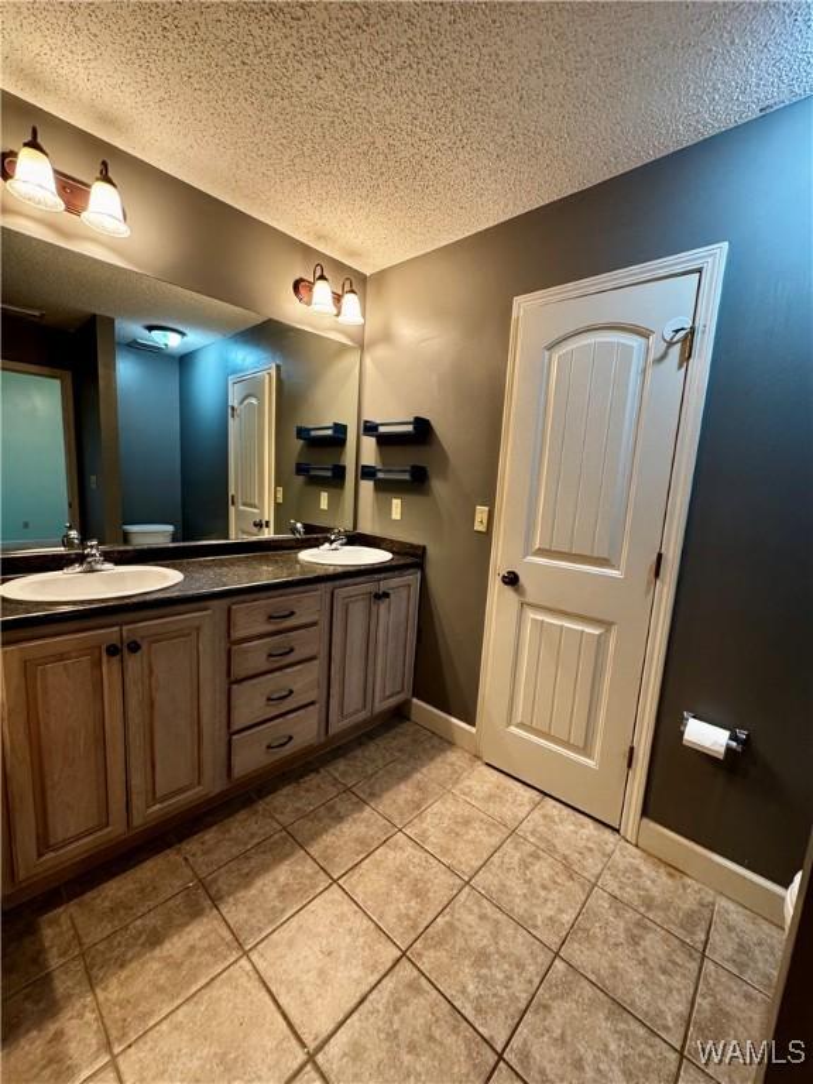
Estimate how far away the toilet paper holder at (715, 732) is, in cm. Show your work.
Opposite edges: (681, 727), (746, 747)
True size ≈ 21.9 cm
Size in the image = √((746 - 681)² + (747 - 727)²) = 68 px
Focal length ≈ 430 px
Distance = focal length · true size / size in the image = 430 · 21.9 / 68 = 138.5 cm
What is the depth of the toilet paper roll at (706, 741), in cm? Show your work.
Opposite edges: (682, 730), (729, 747)
True size ≈ 16.2 cm
Size in the image = √((729 - 682)² + (747 - 730)²) = 50 px
Distance = focal length · true size / size in the image = 430 · 16.2 / 50 = 139.3 cm
